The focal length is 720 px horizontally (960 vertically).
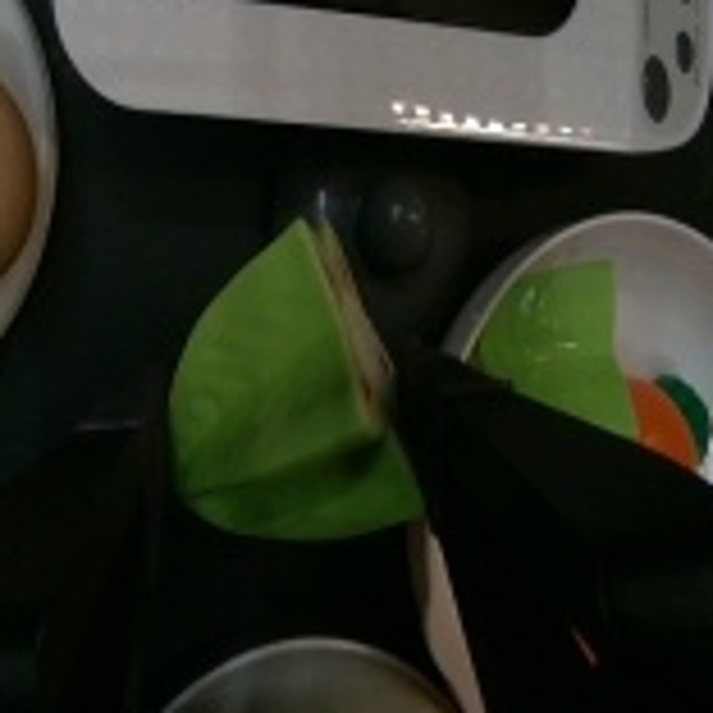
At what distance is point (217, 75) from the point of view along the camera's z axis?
0.479 feet

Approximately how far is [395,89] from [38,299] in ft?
0.30

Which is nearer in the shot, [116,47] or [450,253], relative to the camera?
[116,47]

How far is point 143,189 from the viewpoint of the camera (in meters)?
0.17

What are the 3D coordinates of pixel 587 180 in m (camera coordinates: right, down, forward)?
(0.070, -0.041, 0.225)

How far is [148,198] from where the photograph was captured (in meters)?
0.17

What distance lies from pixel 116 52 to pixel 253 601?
0.11m

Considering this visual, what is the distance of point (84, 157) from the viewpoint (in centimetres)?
16.7

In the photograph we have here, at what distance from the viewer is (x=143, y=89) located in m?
0.14

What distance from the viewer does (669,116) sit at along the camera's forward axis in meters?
0.19

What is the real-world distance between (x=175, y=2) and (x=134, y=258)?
0.168 feet

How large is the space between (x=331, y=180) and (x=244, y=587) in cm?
8.1

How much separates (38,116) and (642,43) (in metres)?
0.15

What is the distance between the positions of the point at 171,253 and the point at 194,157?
0.063 feet

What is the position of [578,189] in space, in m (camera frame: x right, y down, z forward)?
(0.067, -0.038, 0.224)

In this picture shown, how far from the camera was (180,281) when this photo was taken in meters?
0.18

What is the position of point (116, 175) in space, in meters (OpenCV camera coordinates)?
(-0.059, -0.033, 0.170)

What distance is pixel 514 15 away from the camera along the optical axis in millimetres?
173

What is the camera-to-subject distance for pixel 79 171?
16.7 cm
